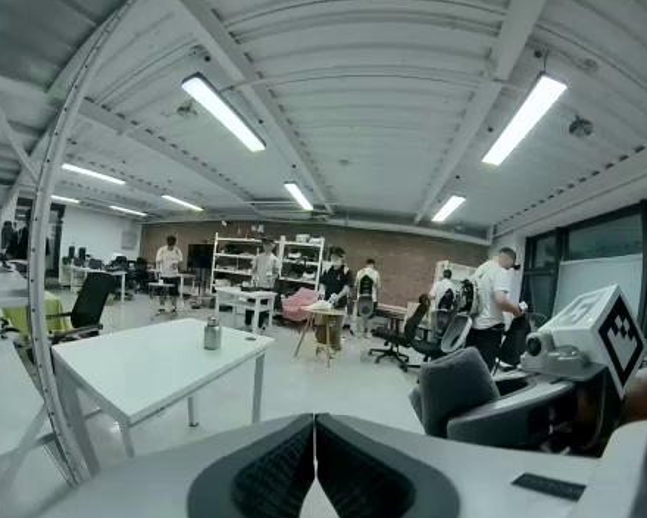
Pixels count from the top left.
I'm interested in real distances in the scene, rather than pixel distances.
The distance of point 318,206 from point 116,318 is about 4.7m.
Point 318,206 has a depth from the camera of 5.2m.
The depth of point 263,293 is 3.2m.
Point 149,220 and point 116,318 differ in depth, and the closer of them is point 116,318.
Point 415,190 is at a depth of 3.9m.
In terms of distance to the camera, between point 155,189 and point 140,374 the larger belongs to point 155,189.
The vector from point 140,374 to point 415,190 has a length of 4.4m.
